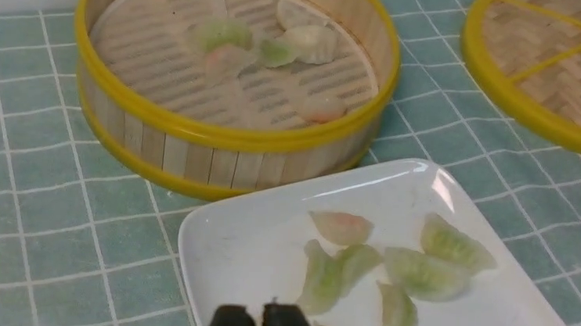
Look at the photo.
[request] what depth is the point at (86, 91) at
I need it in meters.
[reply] It's roughly 0.533 m from the lens.
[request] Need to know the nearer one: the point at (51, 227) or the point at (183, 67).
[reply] Looks like the point at (51, 227).
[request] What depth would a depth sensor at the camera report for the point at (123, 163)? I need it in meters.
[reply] 0.534 m from the camera.
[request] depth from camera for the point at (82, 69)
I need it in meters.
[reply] 0.523 m or so.
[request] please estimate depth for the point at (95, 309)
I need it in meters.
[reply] The point at (95, 309) sits about 0.449 m away.
